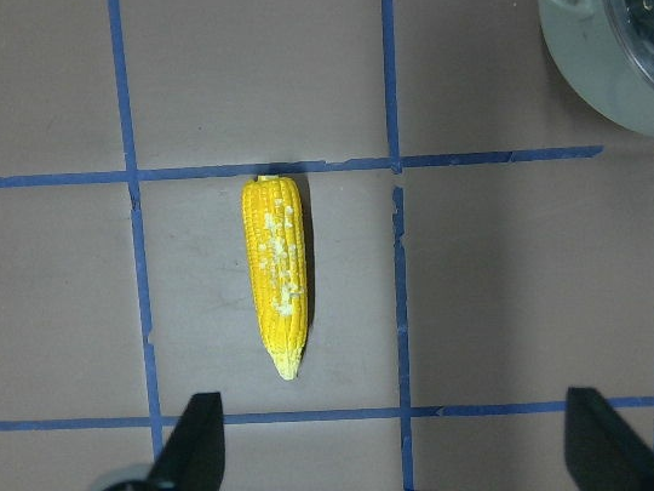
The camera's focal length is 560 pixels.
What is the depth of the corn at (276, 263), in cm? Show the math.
Actual size: about 18.1 cm
Opposite edges: (267, 176), (290, 379)
Size in pixels = sqrt((290 - 267)^2 + (379 - 176)^2) = 204 px
Distance = focal length * actual size / size in pixels = 560 * 18.1 / 204 = 49.7 cm
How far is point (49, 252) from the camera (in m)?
0.517
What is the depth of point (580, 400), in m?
0.136
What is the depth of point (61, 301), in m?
0.523
